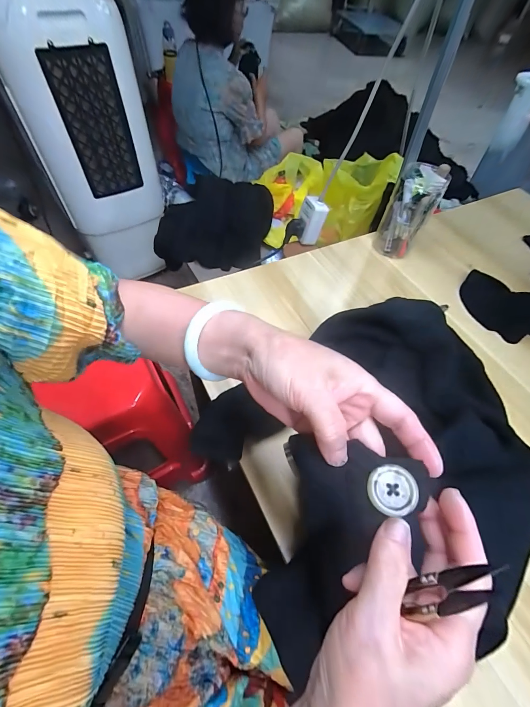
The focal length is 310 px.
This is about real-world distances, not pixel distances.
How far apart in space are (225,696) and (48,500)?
414 mm

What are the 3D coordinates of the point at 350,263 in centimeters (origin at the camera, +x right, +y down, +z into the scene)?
(17.2, -18.1, 61.3)

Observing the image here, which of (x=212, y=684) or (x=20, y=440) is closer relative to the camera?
(x=20, y=440)

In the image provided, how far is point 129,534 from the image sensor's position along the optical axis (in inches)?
12.66

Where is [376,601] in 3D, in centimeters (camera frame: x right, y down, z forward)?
(5.5, 12.2, 15.0)

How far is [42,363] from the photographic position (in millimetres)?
190

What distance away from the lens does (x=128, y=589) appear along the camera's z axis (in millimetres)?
295

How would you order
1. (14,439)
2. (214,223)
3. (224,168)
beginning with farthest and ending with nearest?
1. (224,168)
2. (214,223)
3. (14,439)

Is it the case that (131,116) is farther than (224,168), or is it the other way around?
(224,168)

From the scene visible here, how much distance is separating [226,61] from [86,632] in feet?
5.17

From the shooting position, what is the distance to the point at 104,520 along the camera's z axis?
8.48 inches

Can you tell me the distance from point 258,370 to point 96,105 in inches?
44.60

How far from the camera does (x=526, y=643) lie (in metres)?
0.31

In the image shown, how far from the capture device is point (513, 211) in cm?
74.0

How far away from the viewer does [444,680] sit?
13.8cm

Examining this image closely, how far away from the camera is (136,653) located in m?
0.31

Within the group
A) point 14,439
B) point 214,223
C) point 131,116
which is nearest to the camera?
point 14,439

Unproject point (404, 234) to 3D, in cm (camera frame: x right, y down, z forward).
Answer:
(27.2, -23.2, 59.7)

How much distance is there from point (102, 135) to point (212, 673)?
1.31m

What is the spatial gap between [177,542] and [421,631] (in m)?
0.33

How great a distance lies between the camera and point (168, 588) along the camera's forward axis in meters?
0.36

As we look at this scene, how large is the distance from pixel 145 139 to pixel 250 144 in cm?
53.9

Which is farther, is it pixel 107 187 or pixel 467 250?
pixel 107 187
